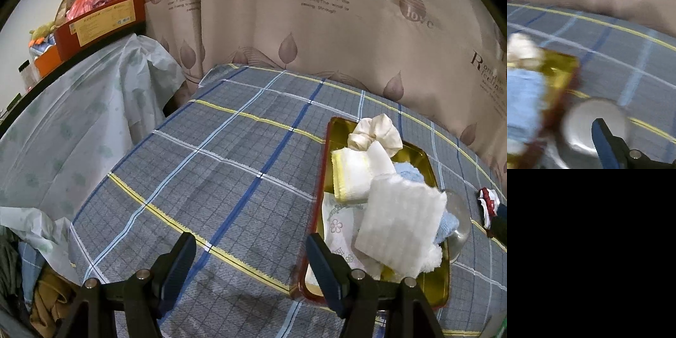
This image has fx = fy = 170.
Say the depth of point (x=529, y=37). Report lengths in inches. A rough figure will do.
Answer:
~15 inches.
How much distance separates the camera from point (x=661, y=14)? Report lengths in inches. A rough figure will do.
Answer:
~14 inches.
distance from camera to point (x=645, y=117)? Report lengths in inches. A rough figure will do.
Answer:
~11 inches.
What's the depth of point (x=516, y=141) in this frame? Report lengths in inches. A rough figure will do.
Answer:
~7 inches.
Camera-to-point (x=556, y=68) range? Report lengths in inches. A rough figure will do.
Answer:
~12 inches.
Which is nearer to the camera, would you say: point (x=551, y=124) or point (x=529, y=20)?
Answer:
Point (x=551, y=124).
